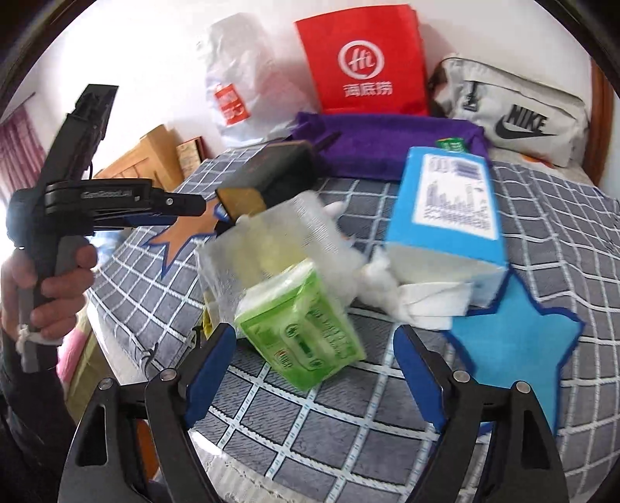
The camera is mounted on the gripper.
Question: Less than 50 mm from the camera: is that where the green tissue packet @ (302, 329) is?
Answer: no

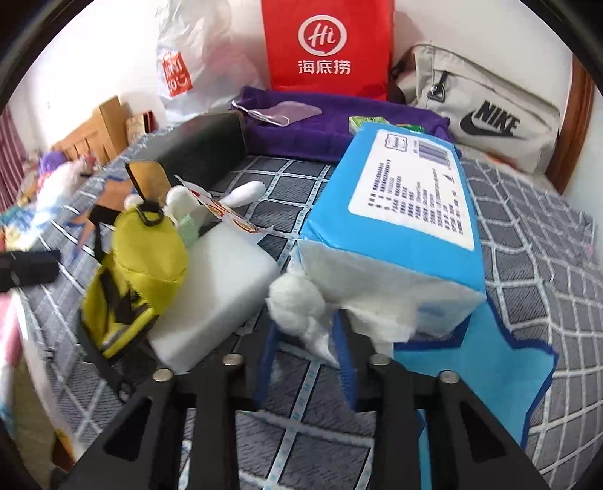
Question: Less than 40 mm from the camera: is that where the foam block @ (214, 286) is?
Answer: no

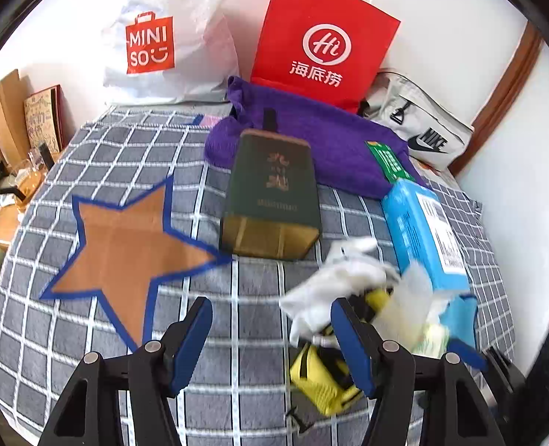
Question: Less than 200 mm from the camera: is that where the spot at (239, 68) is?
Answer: no

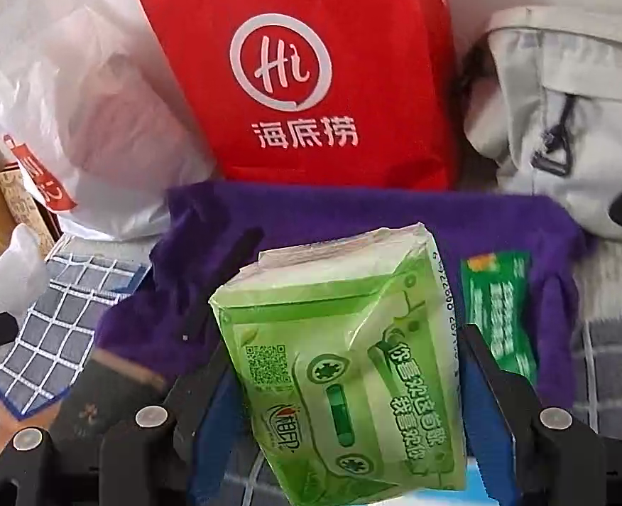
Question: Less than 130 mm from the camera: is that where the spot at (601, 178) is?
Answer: no

